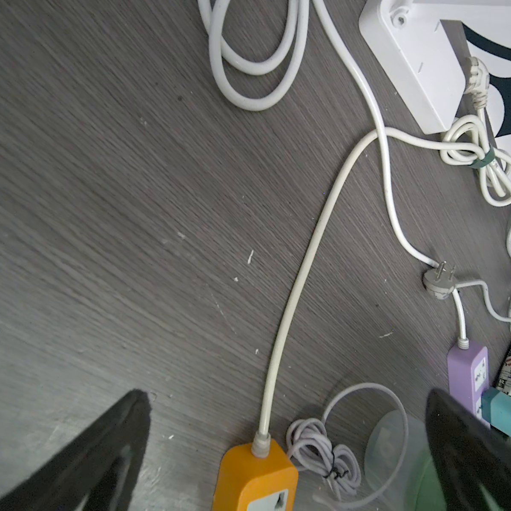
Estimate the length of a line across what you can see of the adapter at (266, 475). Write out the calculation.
Physical size ≈ 5.6 cm
Edges: (218, 475), (297, 475)
Size in pixels = 297 − 218 = 79 px
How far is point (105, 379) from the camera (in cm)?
15.7
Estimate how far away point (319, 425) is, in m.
0.243
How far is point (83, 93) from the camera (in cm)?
14.1
